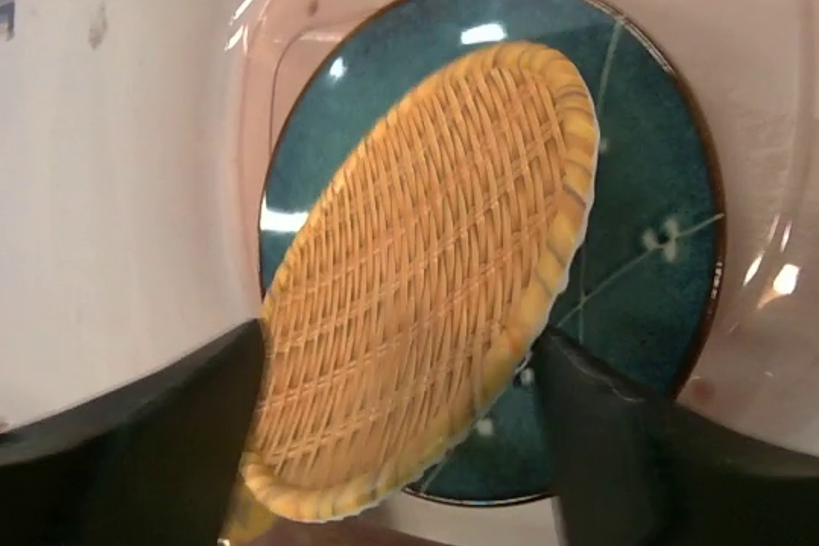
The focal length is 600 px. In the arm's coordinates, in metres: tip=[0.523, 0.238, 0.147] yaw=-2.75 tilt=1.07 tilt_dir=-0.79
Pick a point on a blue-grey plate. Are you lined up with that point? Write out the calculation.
Blue-grey plate: at (645, 277)
Going straight down, the gripper lands at: (576, 325)
Gap right in the image ≈ 0.040 m
Gap up in the image ≈ 0.017 m
Image right, in the arm's axes = (cos(yaw), sin(yaw)) = (cos(-2.75), sin(-2.75)) = (-0.924, -0.382)
Image up, in the arm's axes = (-sin(yaw), cos(yaw)) = (0.382, -0.924)
Move = gap right × image right + gap up × image up = 0.040 × (-0.924, -0.382) + 0.017 × (0.382, -0.924) = (-0.030, -0.031) m
Target = tip + move = (0.523, 0.238) + (-0.030, -0.031) = (0.493, 0.207) m
Distance to move = √((-0.030)² + (-0.031)²) = 0.043 m
Lined up (within 0.02 m)? 0.043 ≥ 0.02, so no
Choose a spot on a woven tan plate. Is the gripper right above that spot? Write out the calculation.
Woven tan plate: at (493, 195)
Going straight down, the gripper lands at: (576, 325)
Gap right in the image ≈ 0.007 m, after correcting for the viewing angle (in raw pixels, the point is left of the landing spot)
Gap up in the image ≈ 0.040 m
Image right, in the arm's axes = (cos(yaw), sin(yaw)) = (cos(-2.75), sin(-2.75)) = (-0.924, -0.382)
Image up, in the arm's axes = (-sin(yaw), cos(yaw)) = (0.382, -0.924)
Move = gap right × image right + gap up × image up = 0.007 × (-0.924, -0.382) + 0.040 × (0.382, -0.924) = (0.009, -0.040) m
Target = tip + move = (0.523, 0.238) + (0.009, -0.040) = (0.532, 0.198) m
Distance to move = √(0.009² + (-0.040)²) = 0.041 m
Lined up (within 0.02 m)? 0.041 ≥ 0.02, so no
